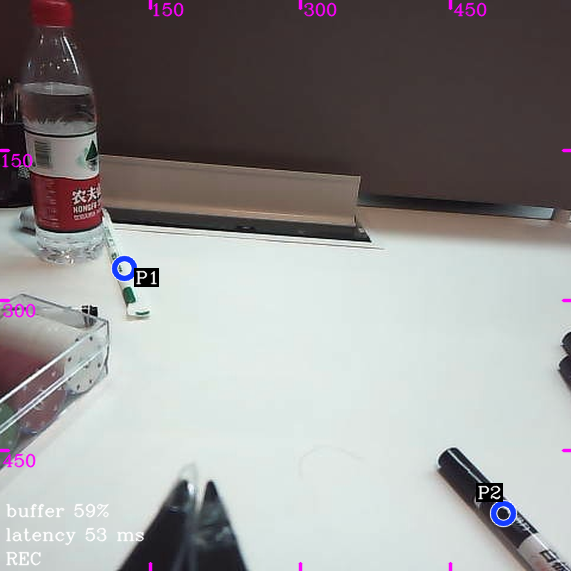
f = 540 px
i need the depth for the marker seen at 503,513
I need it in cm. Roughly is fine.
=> About 29 centimeters.
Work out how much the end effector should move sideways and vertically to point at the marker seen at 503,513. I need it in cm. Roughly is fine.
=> 14 centimeters right, then 17 centimeters down.
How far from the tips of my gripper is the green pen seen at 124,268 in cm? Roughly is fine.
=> About 45 centimeters.
